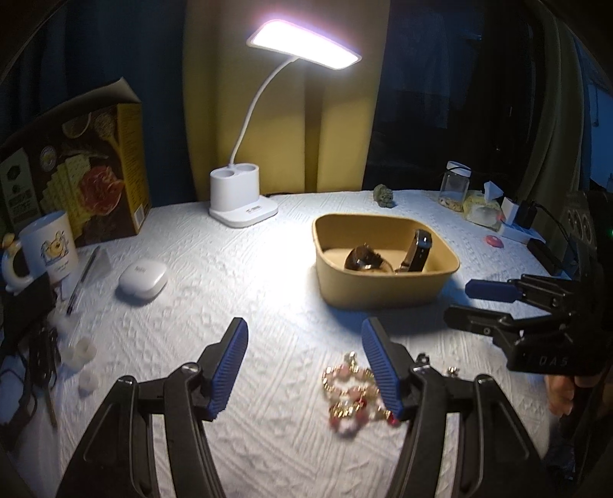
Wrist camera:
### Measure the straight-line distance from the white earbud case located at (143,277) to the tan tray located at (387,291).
about 25.4 cm

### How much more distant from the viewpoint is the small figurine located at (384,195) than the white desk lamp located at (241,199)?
about 6.4 cm

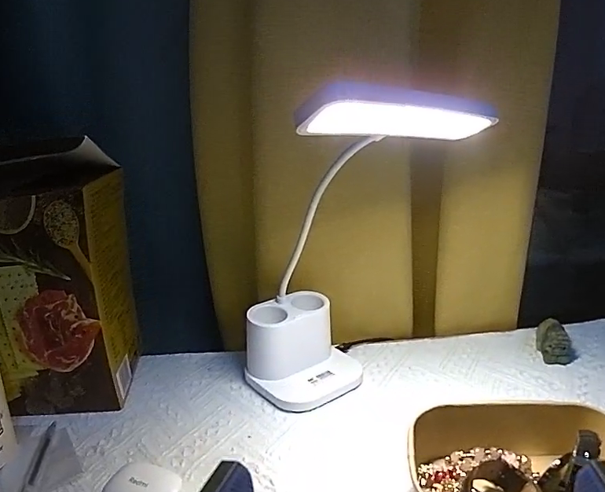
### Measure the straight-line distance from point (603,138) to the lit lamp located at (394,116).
about 47.6 cm

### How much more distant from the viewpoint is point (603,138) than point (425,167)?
about 7.8 cm

